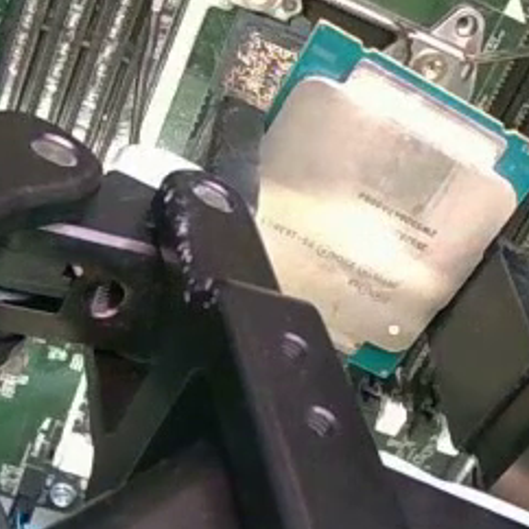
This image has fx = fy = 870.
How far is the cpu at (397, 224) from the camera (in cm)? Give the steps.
Physical size ≈ 4.4 cm
Edges: (260, 142), (474, 271)
Size in pixels = √((474 - 260)² + (271 - 142)²) = 250 px
Distance = focal length × physical size / size in pixels = 870 × 4.4 / 250 = 15.3 cm
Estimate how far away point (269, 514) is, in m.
0.069
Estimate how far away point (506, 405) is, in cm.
12.9
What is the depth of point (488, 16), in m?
0.219
